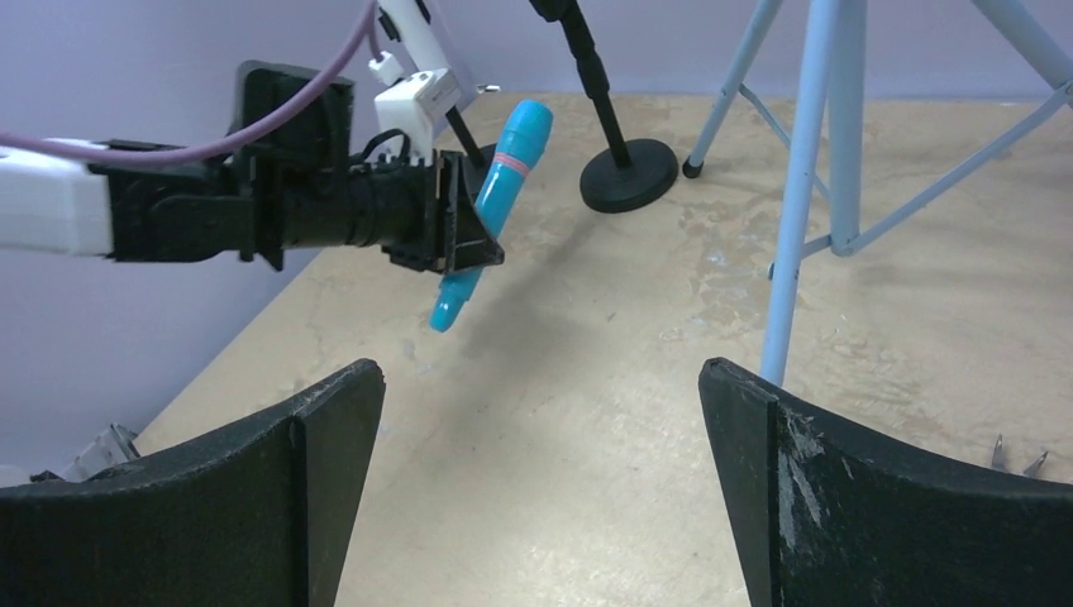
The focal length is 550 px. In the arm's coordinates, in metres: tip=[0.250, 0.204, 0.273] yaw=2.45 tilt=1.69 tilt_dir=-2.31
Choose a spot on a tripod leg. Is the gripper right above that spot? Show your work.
Tripod leg: pixel (747, 47)
Going straight down, the gripper lands: below the image
Offset right in the image ≈ 0.121 m
Offset up in the image ≈ 0.292 m
Image right, in the arm's axes = (cos(yaw), sin(yaw)) = (cos(2.45), sin(2.45)) = (-0.770, 0.638)
Image up, in the arm's axes = (-sin(yaw), cos(yaw)) = (-0.638, -0.770)
Move = offset right × image right + offset up × image up = 0.121 × (-0.770, 0.638) + 0.292 × (-0.638, -0.770) = (-0.279, -0.148) m
Goal = tip + move = (0.250, 0.204) + (-0.279, -0.148) = (-0.029, 0.056) m
Length of the move = √((-0.279)² + (-0.148)²) = 0.316 m
Lined up (within 0.02 m)? 0.316 ≥ 0.02, so no
